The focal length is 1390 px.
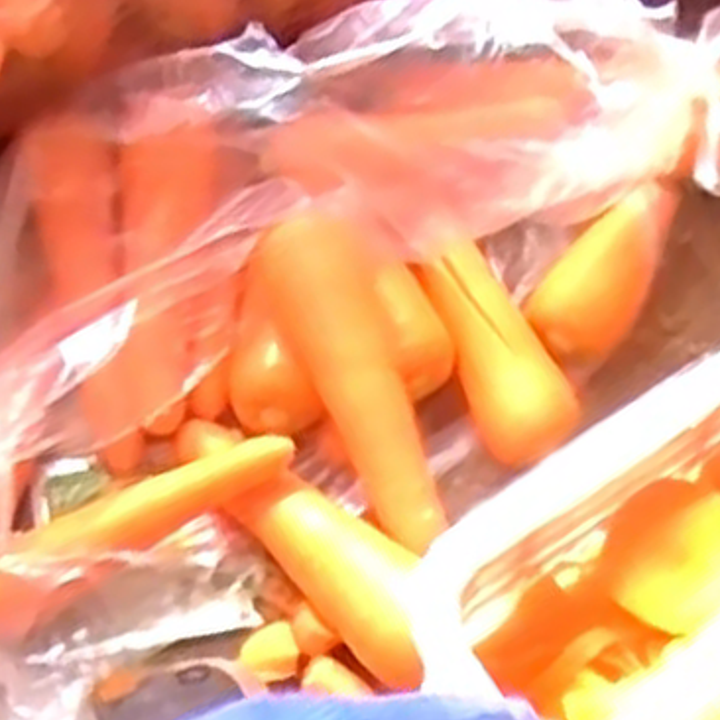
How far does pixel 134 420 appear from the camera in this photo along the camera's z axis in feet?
2.278

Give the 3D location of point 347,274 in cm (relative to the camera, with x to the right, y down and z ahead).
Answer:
(-0.7, -4.4, 70.3)

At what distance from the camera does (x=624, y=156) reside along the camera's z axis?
74.8 cm

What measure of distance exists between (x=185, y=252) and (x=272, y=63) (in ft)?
0.361

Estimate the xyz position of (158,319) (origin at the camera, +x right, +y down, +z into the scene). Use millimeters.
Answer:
(-107, -22, 734)

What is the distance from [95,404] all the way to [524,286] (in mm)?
274

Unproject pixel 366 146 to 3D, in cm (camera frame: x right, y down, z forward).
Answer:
(0.4, -11.8, 76.0)

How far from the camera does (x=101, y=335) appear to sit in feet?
2.377

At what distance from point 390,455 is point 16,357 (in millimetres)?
202

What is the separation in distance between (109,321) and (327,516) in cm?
15.3

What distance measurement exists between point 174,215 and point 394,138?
0.128 meters

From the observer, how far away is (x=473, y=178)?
0.778 m

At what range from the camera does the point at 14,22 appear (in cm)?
70.1

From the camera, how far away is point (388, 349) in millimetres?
713

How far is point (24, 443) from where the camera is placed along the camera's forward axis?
0.673m

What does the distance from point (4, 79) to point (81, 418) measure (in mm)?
193

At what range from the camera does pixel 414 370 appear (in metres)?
0.722

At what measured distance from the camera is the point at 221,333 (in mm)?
744
